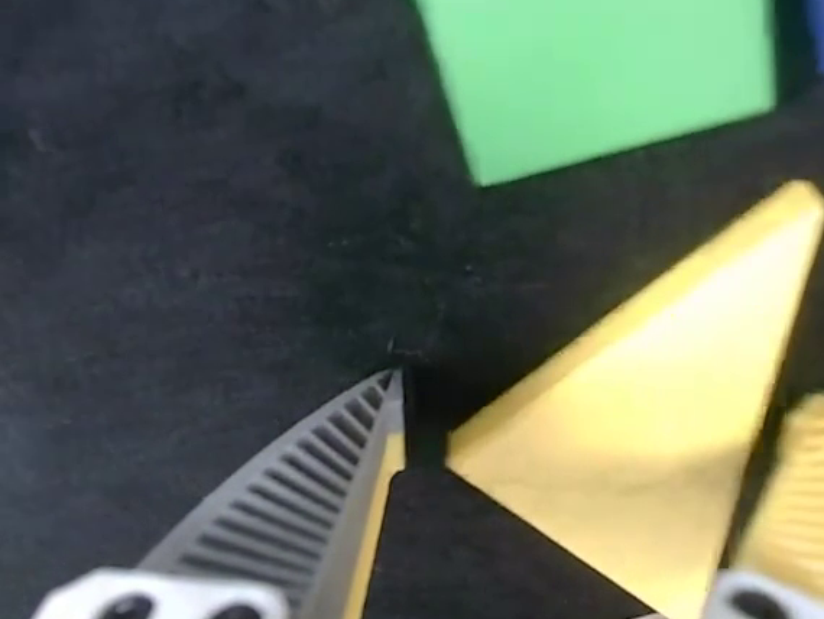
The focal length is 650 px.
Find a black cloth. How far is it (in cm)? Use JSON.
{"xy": [246, 224], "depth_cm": 10.1}
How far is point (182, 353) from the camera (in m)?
0.116
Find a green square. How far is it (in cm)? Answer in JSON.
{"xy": [580, 51], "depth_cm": 7.5}
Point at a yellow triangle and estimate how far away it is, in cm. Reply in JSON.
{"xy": [618, 449], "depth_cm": 10.5}
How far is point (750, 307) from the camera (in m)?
0.089
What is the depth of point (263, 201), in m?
0.098
